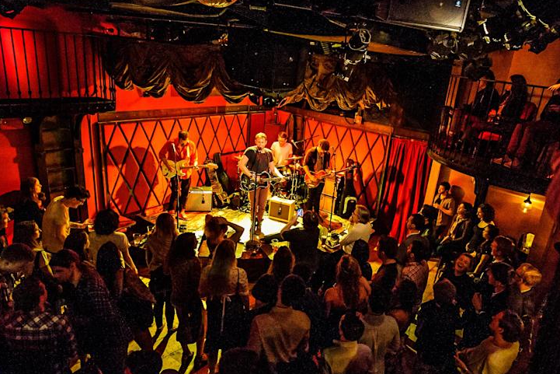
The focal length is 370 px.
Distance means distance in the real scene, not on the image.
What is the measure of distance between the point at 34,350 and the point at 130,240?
5175mm

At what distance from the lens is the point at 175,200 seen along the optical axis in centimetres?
985

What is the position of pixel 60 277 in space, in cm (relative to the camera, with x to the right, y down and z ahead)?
(-204, 84, 348)

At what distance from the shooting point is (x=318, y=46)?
306 inches

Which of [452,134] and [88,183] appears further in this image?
[88,183]

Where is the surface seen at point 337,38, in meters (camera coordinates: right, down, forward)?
(1.10, -2.84, 7.03)

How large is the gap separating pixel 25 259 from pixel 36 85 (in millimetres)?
4496

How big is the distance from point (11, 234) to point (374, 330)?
715cm

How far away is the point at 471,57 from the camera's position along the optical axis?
6.14 meters

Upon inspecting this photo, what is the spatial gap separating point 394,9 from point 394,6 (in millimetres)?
27

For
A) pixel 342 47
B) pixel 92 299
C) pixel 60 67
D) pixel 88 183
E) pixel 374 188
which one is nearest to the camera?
pixel 92 299

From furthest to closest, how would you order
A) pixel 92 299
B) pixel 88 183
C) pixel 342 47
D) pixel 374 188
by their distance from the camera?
pixel 374 188 > pixel 88 183 > pixel 342 47 > pixel 92 299

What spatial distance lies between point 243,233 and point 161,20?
471 centimetres

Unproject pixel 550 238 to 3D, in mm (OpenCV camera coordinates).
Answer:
(4339, 815, 5971)

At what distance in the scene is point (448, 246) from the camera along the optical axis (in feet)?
15.0

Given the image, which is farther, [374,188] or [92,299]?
[374,188]

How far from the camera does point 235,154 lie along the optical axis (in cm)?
1125

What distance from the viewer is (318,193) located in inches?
387

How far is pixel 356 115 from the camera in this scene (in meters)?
9.42

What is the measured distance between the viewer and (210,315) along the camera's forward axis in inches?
152

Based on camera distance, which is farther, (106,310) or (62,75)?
(62,75)

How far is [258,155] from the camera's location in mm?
7601

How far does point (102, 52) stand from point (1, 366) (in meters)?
5.77
